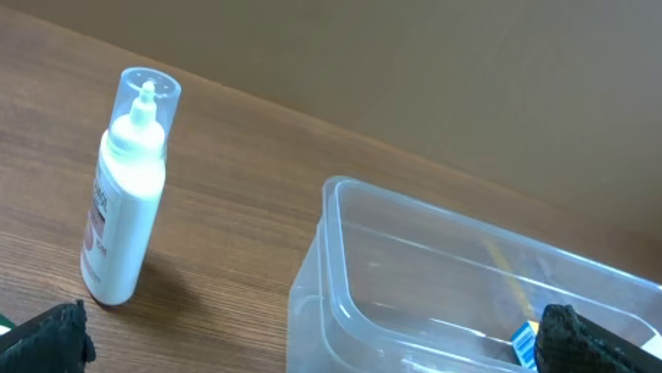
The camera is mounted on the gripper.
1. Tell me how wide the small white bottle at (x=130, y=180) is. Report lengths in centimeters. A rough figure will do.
3 centimeters.
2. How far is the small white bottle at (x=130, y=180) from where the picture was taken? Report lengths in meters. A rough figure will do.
0.24 meters.
